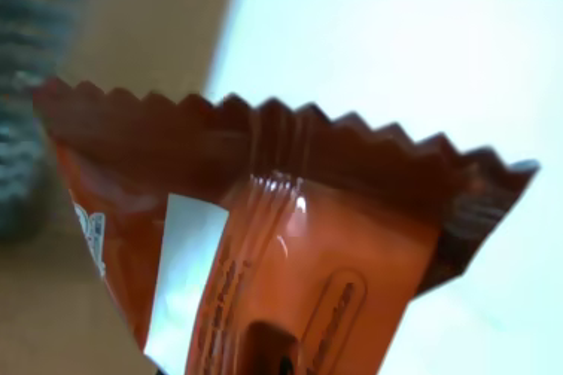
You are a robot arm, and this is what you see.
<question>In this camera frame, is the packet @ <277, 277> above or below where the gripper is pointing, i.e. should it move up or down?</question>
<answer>up</answer>
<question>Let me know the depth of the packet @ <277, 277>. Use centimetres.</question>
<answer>6.8</answer>
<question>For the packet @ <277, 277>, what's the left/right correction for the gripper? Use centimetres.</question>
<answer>right by 0.5</answer>
